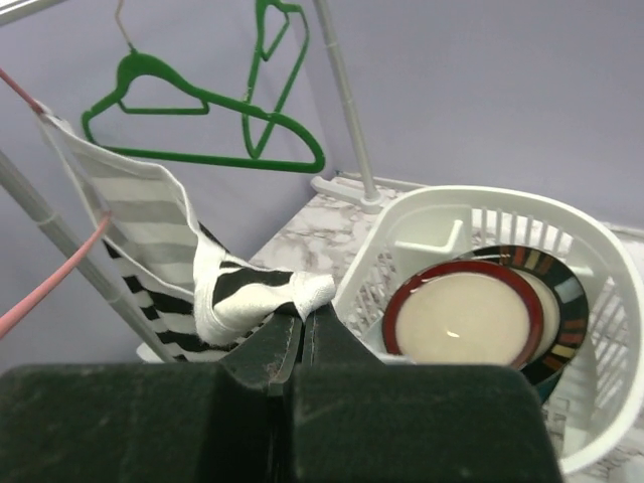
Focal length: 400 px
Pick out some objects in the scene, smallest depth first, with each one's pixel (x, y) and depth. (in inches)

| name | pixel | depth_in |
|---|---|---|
| metal clothes rack | [37, 208] | 14.9 |
| green clothes hanger | [135, 64] | 16.6 |
| white plastic basket | [599, 395] | 17.5 |
| plate with striped rim | [565, 303] | 18.5 |

